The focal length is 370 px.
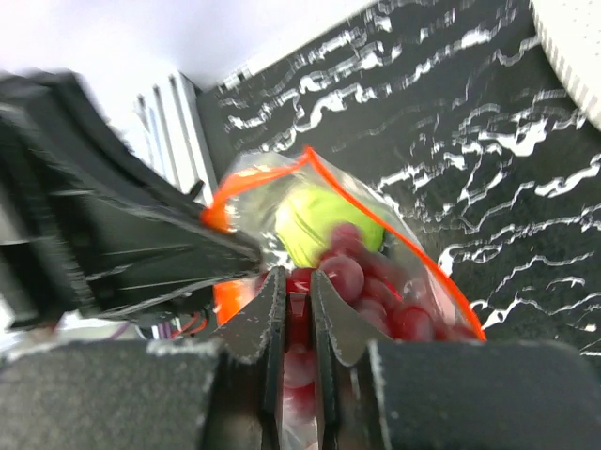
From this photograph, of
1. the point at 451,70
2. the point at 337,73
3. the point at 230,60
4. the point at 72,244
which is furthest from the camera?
the point at 230,60

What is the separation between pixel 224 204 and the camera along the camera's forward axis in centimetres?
17.2

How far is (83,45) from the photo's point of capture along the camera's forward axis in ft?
1.468

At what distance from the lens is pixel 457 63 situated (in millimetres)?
385

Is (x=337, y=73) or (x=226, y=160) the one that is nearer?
(x=337, y=73)

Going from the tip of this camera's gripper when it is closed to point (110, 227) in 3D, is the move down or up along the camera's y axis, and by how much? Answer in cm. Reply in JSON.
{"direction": "up", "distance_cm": 2.0}

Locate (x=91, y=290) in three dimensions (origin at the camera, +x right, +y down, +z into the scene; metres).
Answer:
(-0.095, 0.027, 0.162)

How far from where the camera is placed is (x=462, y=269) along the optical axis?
34.3 cm

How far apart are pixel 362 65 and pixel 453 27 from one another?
10.2 cm

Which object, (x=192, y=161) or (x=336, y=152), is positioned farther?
(x=192, y=161)

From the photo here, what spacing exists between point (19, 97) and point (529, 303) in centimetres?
36.9

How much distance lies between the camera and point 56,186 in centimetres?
14.1

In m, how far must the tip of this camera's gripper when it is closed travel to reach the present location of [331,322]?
0.061

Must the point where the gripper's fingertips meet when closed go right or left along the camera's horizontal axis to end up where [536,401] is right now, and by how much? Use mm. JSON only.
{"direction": "right", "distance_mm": 21}

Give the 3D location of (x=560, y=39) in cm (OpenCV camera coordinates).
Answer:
(19.0, -14.1, 27.0)

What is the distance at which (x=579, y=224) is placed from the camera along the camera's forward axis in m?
0.317

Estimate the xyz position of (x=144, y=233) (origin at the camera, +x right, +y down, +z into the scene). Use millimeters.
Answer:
(-72, 2, 165)

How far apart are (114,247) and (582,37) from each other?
1.133 feet

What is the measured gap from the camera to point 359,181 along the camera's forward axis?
39.5cm

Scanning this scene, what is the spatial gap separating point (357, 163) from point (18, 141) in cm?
32.1

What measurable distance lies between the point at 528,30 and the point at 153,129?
0.471 meters

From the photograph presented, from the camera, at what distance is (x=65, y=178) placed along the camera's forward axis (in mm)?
141

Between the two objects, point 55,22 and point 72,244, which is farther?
point 55,22

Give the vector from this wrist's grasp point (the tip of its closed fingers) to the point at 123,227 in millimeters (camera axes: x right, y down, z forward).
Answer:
(-78, -20, 12)

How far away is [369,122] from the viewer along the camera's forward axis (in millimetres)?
408

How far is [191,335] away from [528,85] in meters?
0.446

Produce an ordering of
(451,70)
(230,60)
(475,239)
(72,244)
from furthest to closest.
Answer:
(230,60) > (451,70) > (475,239) > (72,244)
